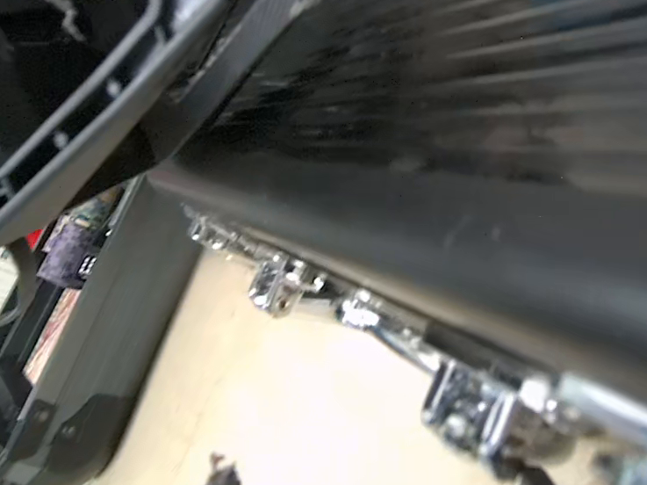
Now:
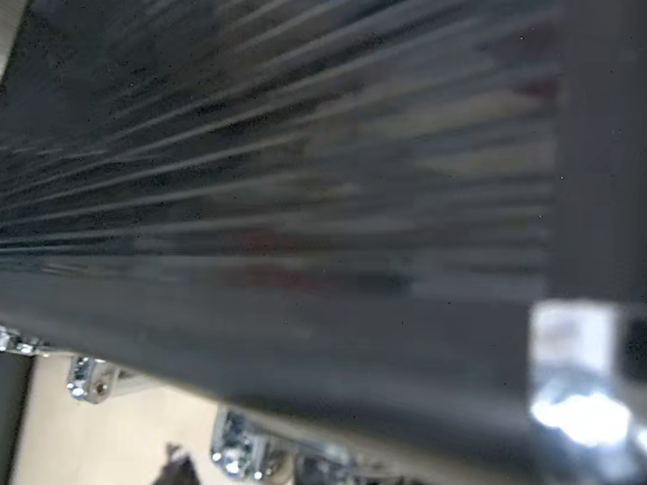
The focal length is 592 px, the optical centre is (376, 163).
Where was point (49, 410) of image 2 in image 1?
[203, 316]
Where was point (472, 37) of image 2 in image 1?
moved
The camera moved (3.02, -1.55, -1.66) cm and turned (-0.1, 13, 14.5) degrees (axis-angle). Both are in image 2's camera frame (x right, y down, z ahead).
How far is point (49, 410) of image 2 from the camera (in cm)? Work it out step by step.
Same point in image 1: (203, 316)
Lens distortion: small, but non-square pixels can throw off triangulation
Depth by eye ≈ 31.0 cm
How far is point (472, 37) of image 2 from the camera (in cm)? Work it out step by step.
Same point in image 1: it moved, so can't triangulate
Depth by eye ≈ 6.6 cm
